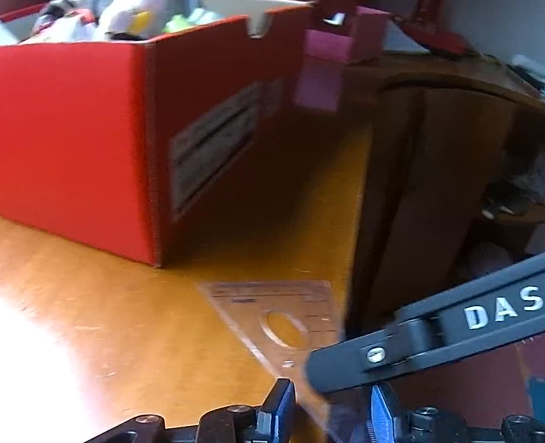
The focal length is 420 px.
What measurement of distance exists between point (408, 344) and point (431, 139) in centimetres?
83.0

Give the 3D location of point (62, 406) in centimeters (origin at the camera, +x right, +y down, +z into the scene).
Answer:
(-9.0, 7.1, 14.7)

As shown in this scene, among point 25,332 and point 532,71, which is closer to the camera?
point 25,332

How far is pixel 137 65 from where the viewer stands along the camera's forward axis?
0.524 ft

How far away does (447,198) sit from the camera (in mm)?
982

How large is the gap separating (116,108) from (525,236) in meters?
1.374

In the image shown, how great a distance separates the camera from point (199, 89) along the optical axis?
0.682 ft

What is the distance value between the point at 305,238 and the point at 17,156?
7.14 inches

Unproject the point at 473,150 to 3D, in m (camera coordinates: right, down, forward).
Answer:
(0.464, -0.182, 0.909)

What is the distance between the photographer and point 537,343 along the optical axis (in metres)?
1.204

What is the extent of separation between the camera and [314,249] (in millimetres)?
246

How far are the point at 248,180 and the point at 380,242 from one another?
0.798 meters

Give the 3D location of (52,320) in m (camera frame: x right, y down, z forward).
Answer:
(-0.111, 0.043, 0.184)

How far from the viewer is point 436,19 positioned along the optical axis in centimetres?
109.1

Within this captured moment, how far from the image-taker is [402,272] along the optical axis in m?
1.137

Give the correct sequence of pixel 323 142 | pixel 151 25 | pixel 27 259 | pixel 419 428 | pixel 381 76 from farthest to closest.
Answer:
pixel 381 76 > pixel 323 142 > pixel 151 25 > pixel 27 259 > pixel 419 428

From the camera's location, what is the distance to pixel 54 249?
0.227 metres

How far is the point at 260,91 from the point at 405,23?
0.910 meters

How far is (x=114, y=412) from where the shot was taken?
149 mm

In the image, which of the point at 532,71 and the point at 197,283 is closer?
the point at 197,283

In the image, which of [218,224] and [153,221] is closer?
[153,221]

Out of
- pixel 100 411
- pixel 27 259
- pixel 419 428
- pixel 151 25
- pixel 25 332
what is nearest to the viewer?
pixel 419 428

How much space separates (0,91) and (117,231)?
110mm
